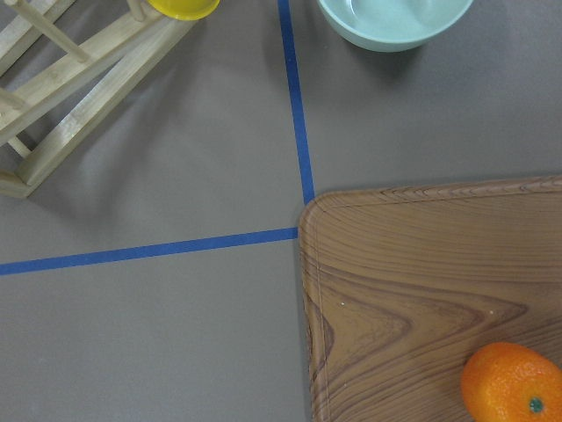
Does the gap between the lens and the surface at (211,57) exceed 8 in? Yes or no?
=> yes
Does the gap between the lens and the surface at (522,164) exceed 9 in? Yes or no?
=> yes
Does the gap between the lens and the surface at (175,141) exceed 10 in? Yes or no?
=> yes
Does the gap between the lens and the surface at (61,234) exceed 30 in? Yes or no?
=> no
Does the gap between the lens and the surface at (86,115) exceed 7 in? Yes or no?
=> yes
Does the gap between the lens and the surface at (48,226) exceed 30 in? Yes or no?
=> no
